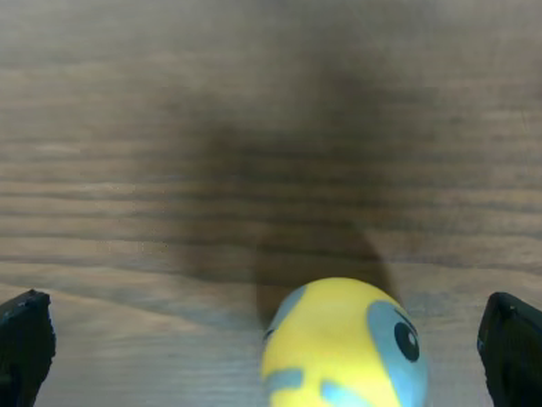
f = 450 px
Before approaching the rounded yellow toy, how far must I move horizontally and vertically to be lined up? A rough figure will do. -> Right: 3 cm / down: 4 cm.
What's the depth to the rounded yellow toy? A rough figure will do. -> 13 cm.
